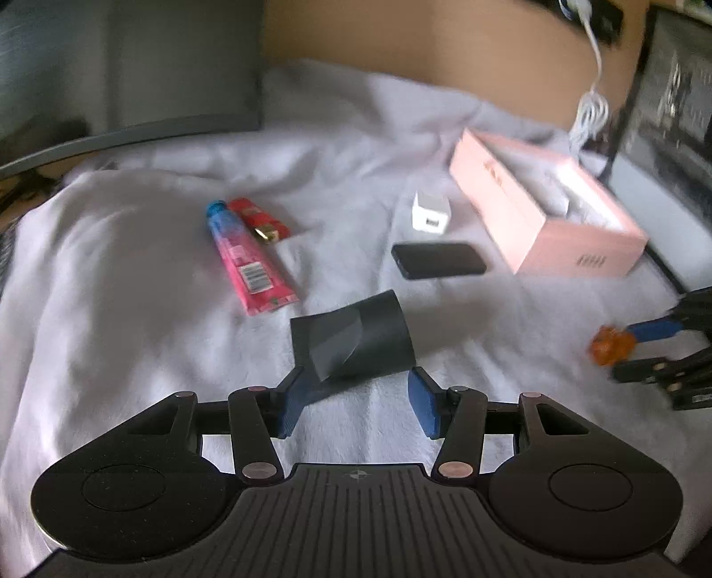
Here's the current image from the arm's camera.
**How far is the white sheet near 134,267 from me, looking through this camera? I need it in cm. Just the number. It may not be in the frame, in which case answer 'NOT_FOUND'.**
19.6

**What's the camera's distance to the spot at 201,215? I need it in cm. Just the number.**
26.1

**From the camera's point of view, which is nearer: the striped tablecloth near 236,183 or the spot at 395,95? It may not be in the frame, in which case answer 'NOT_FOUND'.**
NOT_FOUND

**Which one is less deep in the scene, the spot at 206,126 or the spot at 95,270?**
spot at 95,270

